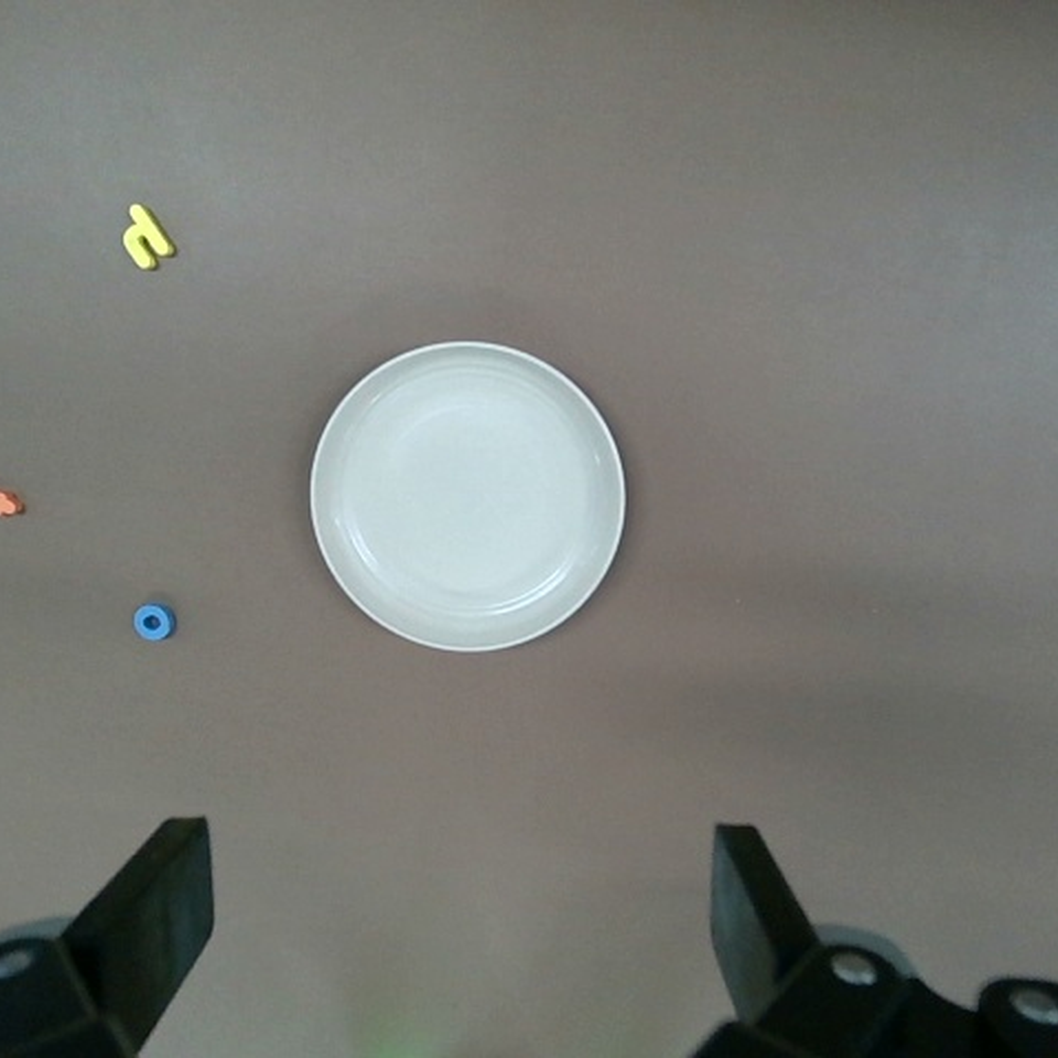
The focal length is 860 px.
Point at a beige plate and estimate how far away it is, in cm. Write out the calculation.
Pixel: (470, 499)
Opposite edges: (309, 497), (627, 497)
Size in pixels = 627 - 309 = 318 px
Real size ≈ 20.0 cm
Depth = focal length · real size / size in pixels = 860 · 20.0 / 318 = 54.1 cm
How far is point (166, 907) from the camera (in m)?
0.131
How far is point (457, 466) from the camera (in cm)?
55.2
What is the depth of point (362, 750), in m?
0.604
